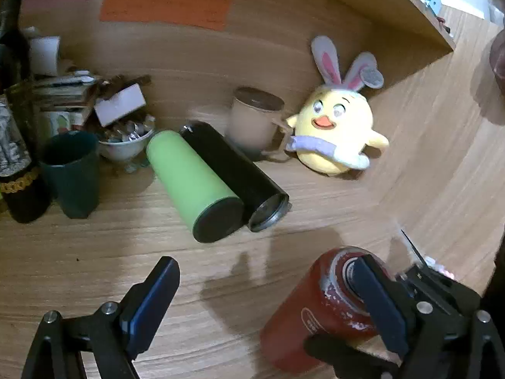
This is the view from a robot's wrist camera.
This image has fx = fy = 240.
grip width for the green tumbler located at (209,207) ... 60 mm
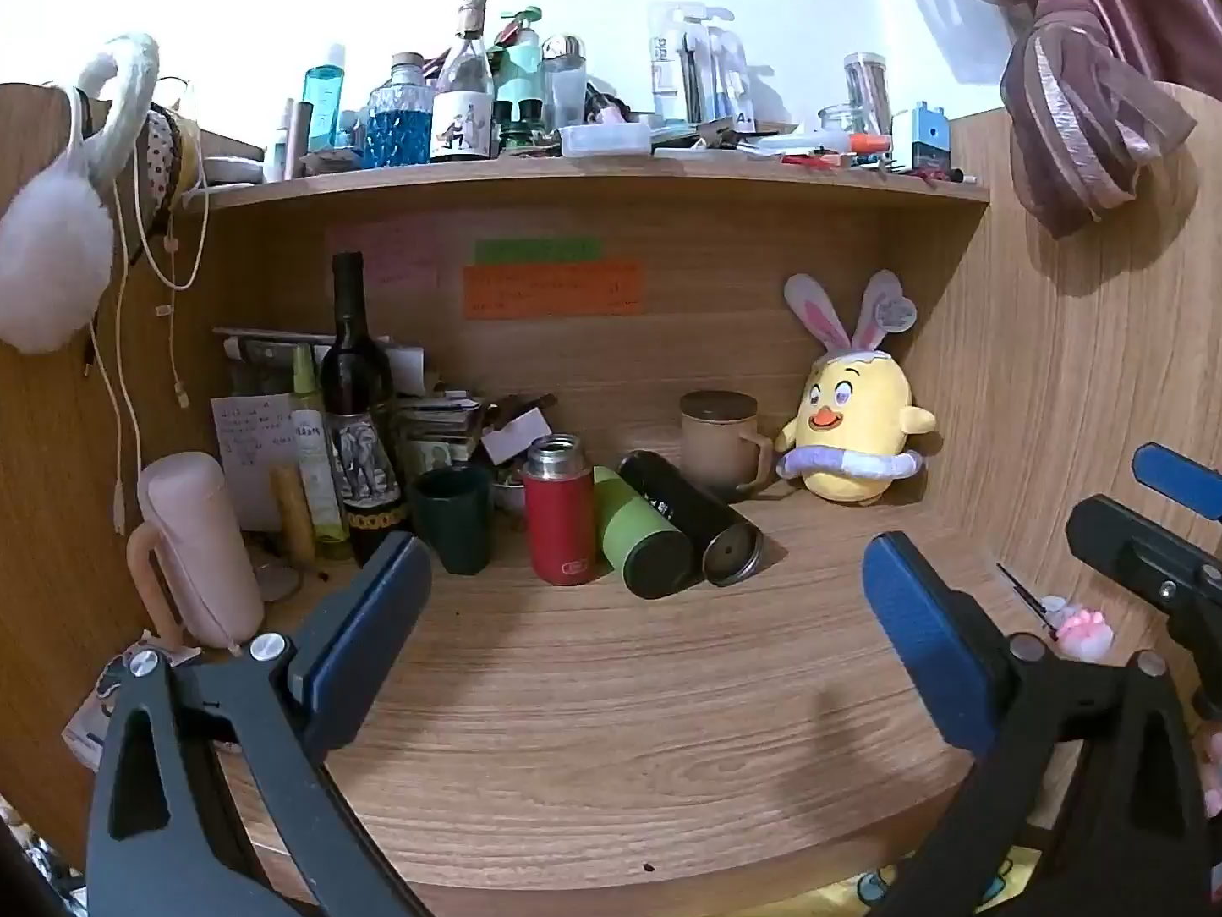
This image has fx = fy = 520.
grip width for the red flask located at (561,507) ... 58 mm
